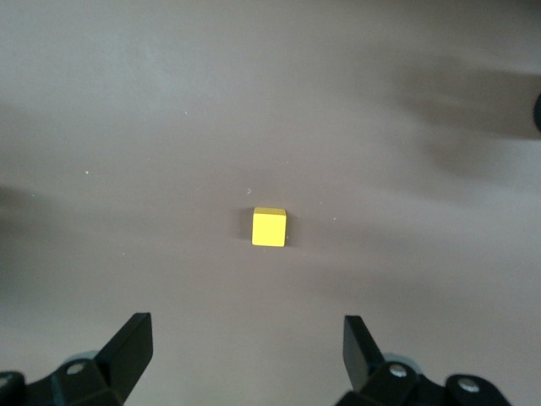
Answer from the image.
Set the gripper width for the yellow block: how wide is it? approx. 0.049 m
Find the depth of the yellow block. approx. 0.494 m
